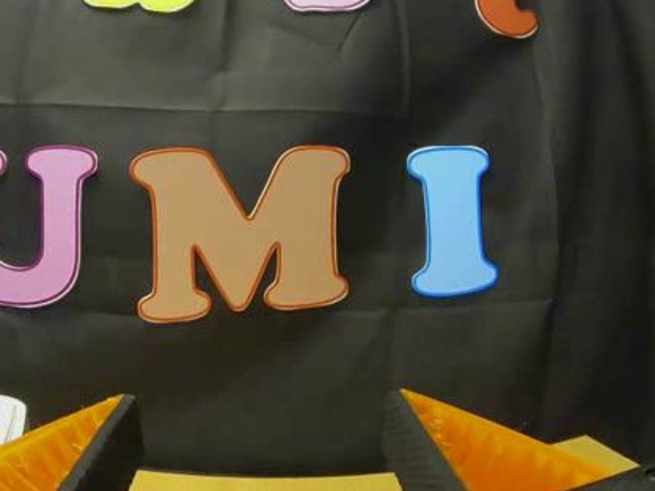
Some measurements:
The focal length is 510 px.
measured depth of pixel (237, 118): 29.3 in
lens-to-pixel (184, 29) distance: 28.9 in
distance from pixel (357, 189) to pixel (69, 167): 18.1 in
